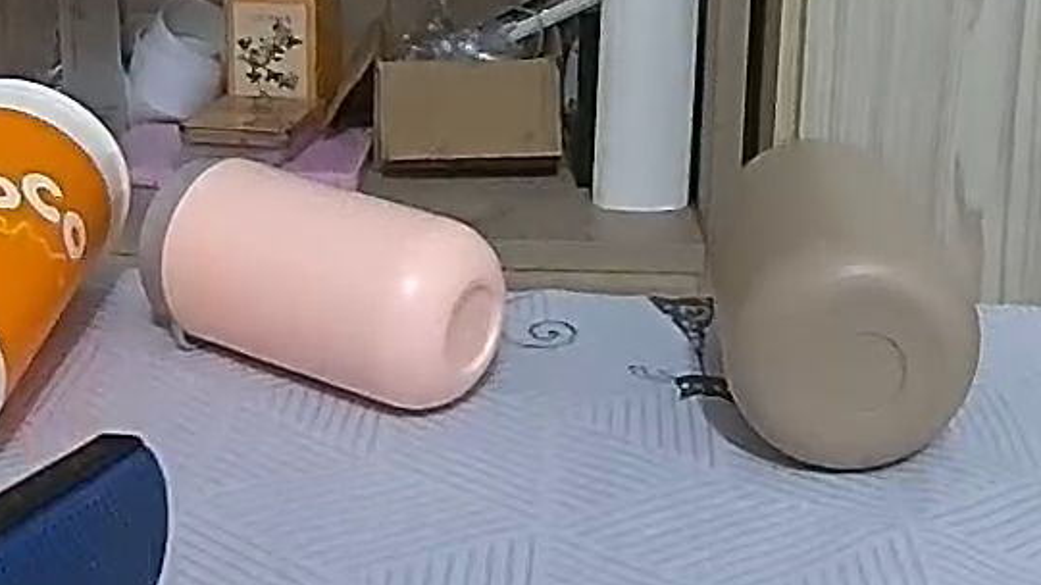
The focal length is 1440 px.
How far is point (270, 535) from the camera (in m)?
0.38
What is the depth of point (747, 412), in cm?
43.0
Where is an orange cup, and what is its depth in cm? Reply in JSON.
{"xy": [4, 199], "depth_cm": 43.0}
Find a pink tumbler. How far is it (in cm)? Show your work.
Location: (368, 295)
Edge pixels: (294, 371), (347, 193)
Size in the image = √((347 - 294)² + (371 - 193)²) = 186 px
Actual size ≈ 6.1 cm
Distance = focal length · actual size / size in the image = 1440 · 6.1 / 186 = 47.2 cm
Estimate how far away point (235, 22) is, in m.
1.00
